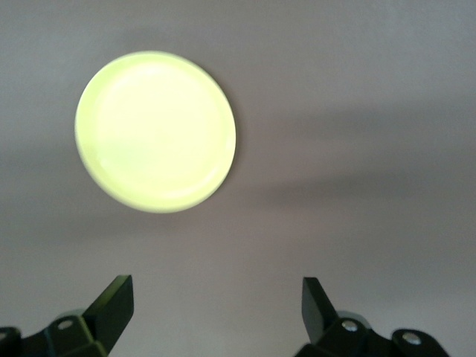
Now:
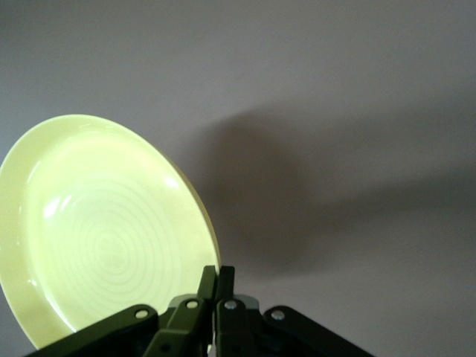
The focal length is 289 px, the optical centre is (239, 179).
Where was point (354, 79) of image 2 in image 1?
[37, 103]
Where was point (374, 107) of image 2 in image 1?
[54, 127]
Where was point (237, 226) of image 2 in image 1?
out of view
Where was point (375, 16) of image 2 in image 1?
[48, 59]
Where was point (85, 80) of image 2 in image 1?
out of view
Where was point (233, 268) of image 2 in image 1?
on the gripper
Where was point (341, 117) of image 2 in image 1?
[30, 129]
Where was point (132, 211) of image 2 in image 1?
out of view
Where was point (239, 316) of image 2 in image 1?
on the gripper
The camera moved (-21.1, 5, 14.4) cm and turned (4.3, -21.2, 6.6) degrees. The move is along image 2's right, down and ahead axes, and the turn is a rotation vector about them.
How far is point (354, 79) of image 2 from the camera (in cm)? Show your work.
In image 1: (37, 103)
Lens distortion: small
Corrected for the turn = (37, 103) rotated by (-4.3, 21.2, -6.6) degrees = (165, 150)
Disparity in x = 165 - 354 = -189 px
Pixels from centre = 165 - 239 = -74 px
Depth = (focal length · move right - pixels from centre · move ahead) / disparity = (289 · (-21.1) - (-74) · 14.4) / (-189) = (-6097.9 - (-1065.6)) / (-189) = -5032.3 / (-189) = 26.6 cm
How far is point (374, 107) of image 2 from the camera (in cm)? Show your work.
In image 1: (54, 127)
Lens distortion: small
Corrected for the turn = (54, 127) rotated by (-4.3, 21.2, -6.6) degrees = (179, 168)
Disparity in x = 179 - 374 = -195 px
Pixels from centre = 179 - 239 = -60 px
Depth = (focal length · move right - pixels from centre · move ahead) / disparity = (289 · (-21.1) - (-60) · 14.4) / (-195) = (-6097.9 - (-864)) / (-195) = -5233.9 / (-195) = 26.8 cm
